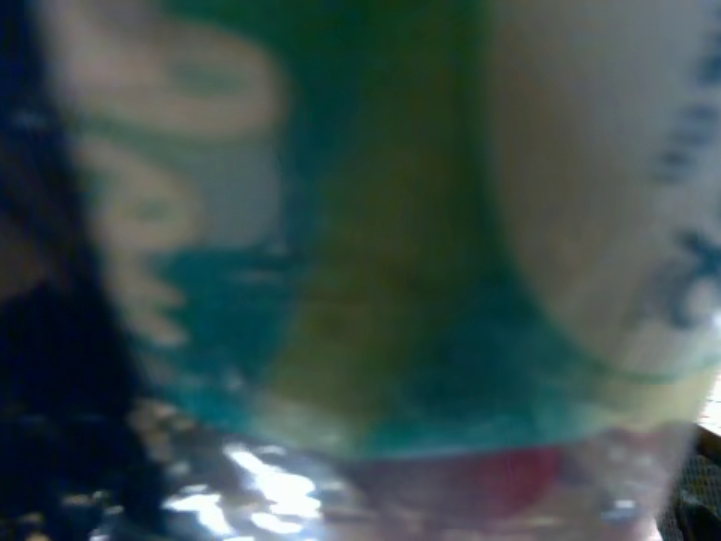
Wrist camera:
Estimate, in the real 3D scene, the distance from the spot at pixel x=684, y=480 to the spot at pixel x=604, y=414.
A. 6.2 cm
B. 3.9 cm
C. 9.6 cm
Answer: B
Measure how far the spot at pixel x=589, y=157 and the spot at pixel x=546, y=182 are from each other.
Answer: 0.8 cm
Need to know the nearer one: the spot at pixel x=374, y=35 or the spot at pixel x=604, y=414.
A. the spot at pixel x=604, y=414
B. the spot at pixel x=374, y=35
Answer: B
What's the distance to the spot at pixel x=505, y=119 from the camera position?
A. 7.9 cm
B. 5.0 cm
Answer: A
